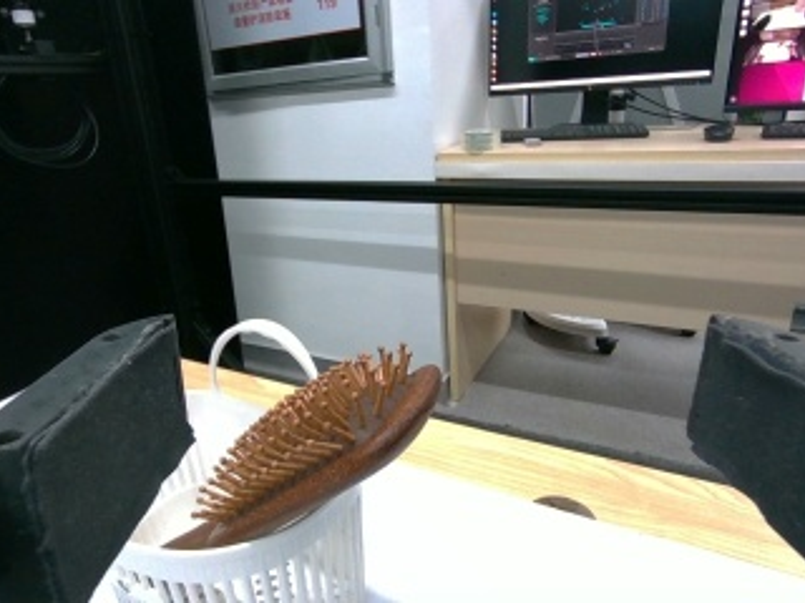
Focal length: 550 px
<question>Which one is more distant from the lens: the brown wooden hairbrush or the basket?</question>
<answer>basket</answer>
<question>longest dimension the brown wooden hairbrush
In centimetres, please. Just the number.</question>
<answer>12.6</answer>
<question>Next, the distance between the brown wooden hairbrush at (338, 430) and the basket at (300, 564). In centimetres, please. Just the number.</question>
<answer>8.5</answer>
